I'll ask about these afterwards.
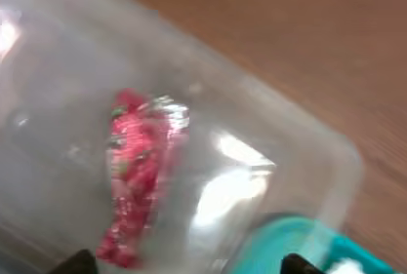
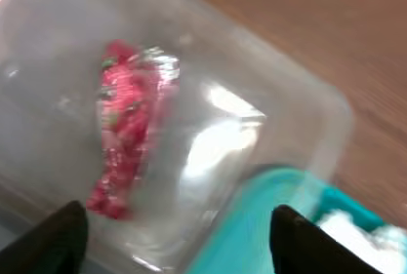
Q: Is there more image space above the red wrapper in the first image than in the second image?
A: yes
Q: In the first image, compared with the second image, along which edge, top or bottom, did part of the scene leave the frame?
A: bottom
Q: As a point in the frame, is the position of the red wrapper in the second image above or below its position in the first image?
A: above
